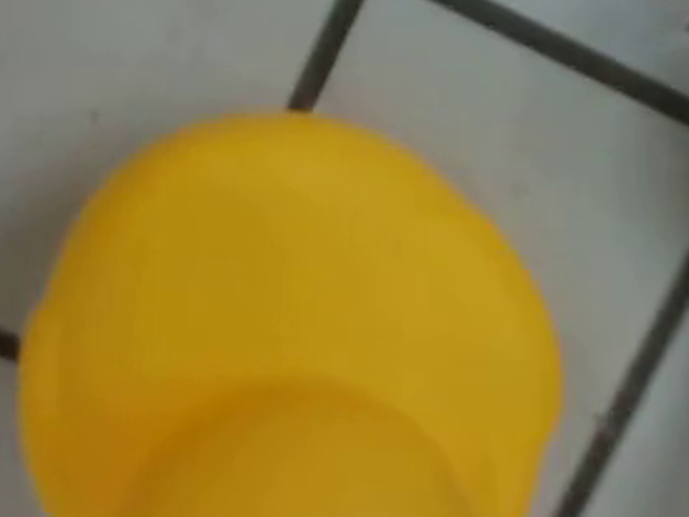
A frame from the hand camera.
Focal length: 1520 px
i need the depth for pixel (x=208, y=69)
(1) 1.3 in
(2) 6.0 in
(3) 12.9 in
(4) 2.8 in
2
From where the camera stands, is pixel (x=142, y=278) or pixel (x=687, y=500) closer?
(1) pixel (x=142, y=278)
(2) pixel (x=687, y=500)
1
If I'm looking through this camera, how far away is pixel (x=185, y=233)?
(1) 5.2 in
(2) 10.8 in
1
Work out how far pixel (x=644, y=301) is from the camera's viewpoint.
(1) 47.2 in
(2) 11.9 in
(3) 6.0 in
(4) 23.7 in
3
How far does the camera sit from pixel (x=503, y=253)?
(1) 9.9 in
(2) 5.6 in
2
